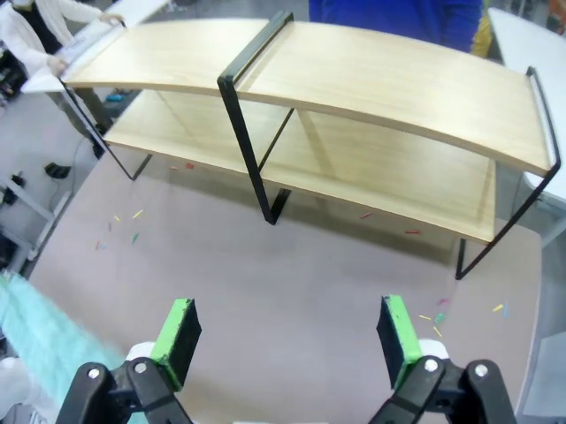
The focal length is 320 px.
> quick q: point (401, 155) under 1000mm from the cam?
yes
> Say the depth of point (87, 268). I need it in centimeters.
67cm
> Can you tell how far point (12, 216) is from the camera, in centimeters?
197cm
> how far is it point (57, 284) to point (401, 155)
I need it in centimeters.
84cm
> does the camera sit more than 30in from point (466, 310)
no
